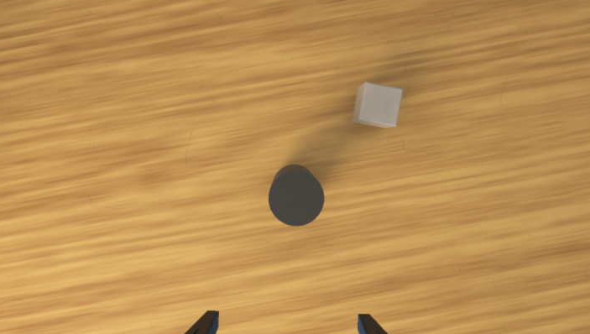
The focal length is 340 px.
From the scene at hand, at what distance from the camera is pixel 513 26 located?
0.300 meters

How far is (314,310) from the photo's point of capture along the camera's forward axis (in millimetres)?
314

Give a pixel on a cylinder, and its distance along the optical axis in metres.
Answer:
(295, 195), 0.239 metres

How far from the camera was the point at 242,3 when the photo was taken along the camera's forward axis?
0.958 feet

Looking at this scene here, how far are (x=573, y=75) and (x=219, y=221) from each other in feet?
1.105

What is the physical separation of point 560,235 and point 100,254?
16.15 inches

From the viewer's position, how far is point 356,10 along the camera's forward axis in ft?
0.969

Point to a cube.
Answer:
(378, 105)

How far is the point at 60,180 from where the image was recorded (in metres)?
0.299

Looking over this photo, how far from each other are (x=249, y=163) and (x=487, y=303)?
0.811ft

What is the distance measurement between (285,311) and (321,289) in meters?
0.038

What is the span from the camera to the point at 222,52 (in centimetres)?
29.5

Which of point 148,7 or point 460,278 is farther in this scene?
point 460,278

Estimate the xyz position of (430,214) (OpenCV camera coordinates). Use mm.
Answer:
(120, 42, 310)

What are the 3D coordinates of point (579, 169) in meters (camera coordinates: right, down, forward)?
(0.251, 0.002, 0.311)

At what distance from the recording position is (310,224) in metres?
0.308

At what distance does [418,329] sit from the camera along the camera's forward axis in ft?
1.042
